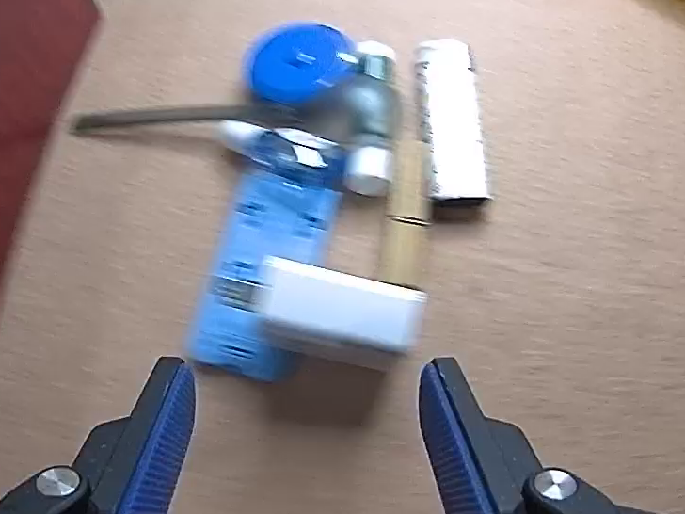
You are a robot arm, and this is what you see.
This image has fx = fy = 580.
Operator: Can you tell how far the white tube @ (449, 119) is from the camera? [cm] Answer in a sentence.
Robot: In camera coordinates, the white tube @ (449, 119) has a depth of 23 centimeters.
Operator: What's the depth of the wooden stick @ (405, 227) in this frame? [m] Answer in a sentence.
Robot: From the lens, the wooden stick @ (405, 227) is about 0.21 meters away.
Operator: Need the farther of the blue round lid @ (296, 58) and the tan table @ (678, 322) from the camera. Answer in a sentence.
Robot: Between the blue round lid @ (296, 58) and the tan table @ (678, 322), the one lying at greater depth is the blue round lid.
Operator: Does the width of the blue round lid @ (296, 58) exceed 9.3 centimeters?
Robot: No.
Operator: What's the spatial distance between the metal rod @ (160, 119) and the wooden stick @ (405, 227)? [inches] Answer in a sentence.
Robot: Taking depth into account, the metal rod @ (160, 119) and the wooden stick @ (405, 227) are 5 inches apart.
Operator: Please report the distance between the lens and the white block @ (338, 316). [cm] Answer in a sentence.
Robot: In camera coordinates, the white block @ (338, 316) has a depth of 17 centimeters.
